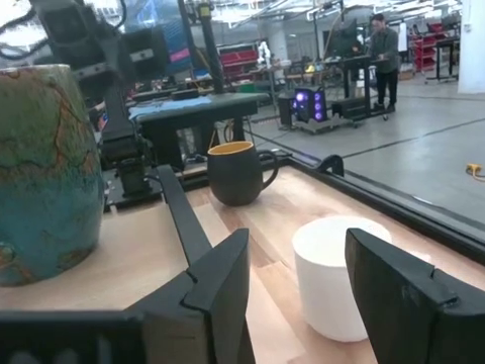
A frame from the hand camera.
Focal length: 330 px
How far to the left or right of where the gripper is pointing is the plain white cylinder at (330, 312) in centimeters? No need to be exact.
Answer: 5 cm right
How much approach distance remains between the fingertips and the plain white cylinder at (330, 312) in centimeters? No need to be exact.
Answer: about 14 cm
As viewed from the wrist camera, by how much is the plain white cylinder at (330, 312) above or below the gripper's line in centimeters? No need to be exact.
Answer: 16 cm down
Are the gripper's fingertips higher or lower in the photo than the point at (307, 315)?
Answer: higher
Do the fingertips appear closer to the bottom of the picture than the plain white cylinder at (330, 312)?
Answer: no
